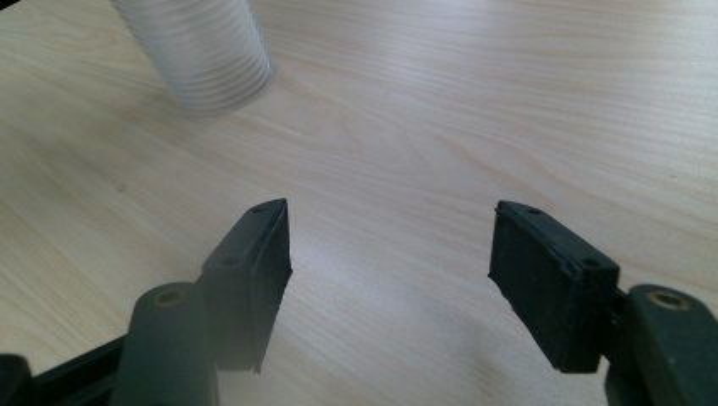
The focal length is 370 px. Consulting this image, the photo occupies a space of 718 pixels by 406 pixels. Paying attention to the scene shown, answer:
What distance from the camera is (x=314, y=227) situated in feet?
0.555

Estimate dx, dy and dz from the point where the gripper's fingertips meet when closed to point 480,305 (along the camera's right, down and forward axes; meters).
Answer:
(0.036, 0.032, 0.024)

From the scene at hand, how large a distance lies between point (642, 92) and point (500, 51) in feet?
0.258

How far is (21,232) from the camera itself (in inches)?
7.81

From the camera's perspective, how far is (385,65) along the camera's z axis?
23.6cm

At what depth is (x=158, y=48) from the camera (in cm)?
20.4

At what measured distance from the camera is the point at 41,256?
0.608 ft

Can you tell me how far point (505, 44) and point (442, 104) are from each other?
67mm

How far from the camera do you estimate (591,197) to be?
15.6 centimetres

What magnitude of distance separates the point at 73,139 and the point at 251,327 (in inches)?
9.88

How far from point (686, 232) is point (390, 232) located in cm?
11.4

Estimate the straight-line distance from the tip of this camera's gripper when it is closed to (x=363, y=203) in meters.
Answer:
0.061

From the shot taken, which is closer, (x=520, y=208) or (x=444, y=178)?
(x=520, y=208)

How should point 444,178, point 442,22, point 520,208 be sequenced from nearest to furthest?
point 520,208, point 444,178, point 442,22

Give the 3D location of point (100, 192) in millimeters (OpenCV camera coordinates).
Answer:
(-146, -6, 208)

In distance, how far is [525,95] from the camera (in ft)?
0.652

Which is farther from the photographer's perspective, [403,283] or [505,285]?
[403,283]

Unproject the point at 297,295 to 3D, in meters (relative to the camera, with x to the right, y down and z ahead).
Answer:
(-0.025, 0.038, 0.150)

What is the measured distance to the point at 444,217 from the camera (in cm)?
16.1

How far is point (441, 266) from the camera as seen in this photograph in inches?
5.82

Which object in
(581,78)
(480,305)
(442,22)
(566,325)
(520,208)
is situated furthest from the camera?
(442,22)

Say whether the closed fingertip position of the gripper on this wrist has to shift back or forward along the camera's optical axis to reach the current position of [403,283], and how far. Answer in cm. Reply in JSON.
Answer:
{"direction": "forward", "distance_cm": 3.4}

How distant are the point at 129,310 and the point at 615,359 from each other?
17.4cm

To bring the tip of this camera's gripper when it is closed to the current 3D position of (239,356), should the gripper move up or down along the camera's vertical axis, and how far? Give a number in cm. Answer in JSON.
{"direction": "down", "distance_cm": 2.3}

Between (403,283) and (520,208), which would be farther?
(403,283)

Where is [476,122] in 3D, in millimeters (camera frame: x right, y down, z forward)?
(62, -42, 193)

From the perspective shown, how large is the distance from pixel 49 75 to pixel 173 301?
0.352 m
